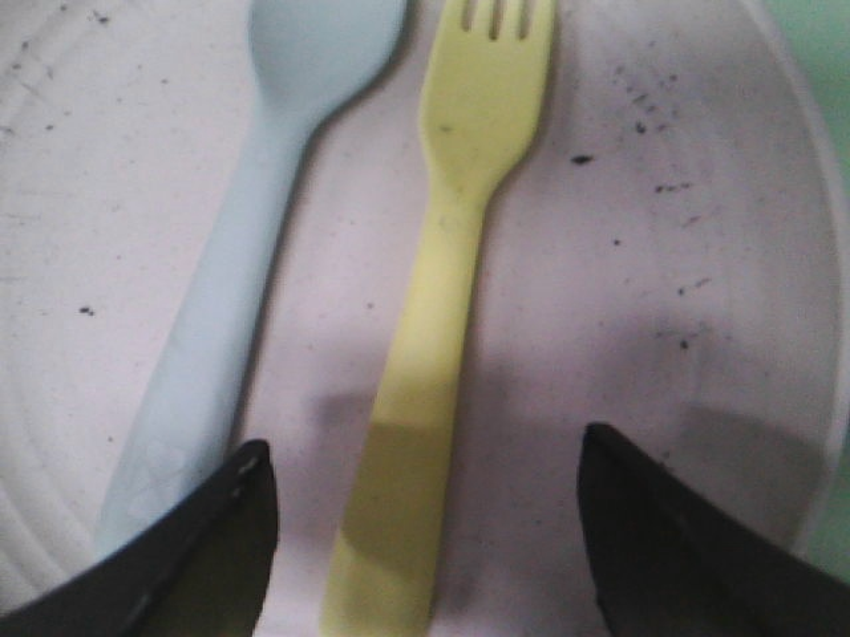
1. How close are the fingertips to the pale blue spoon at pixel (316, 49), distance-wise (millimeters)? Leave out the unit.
90
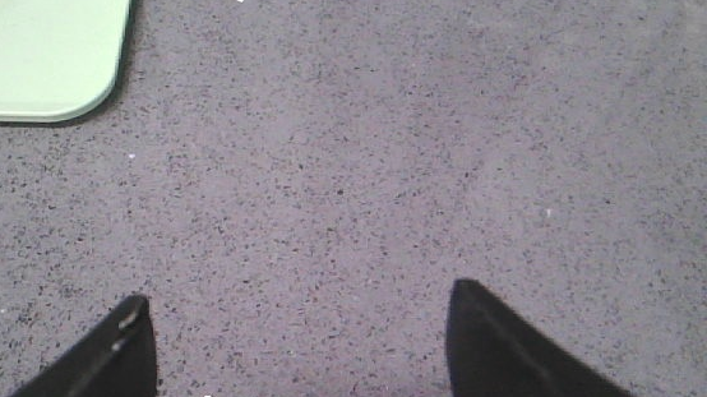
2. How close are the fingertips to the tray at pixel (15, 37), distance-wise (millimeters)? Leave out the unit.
348
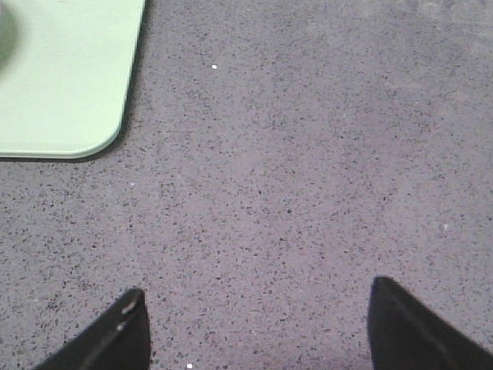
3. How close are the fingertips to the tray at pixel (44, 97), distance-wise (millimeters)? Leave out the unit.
346
